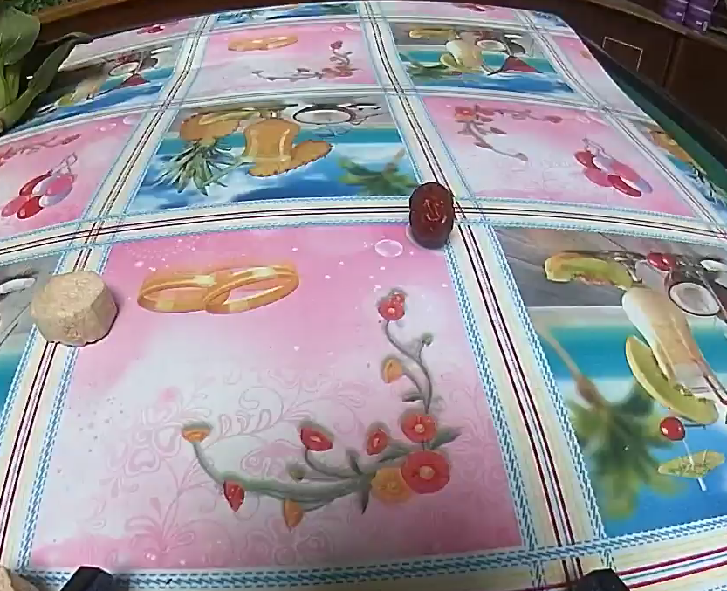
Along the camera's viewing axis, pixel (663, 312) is 7.0 inches out.
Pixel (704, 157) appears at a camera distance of 12.2 inches.
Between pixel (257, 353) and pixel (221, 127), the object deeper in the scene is pixel (221, 127).
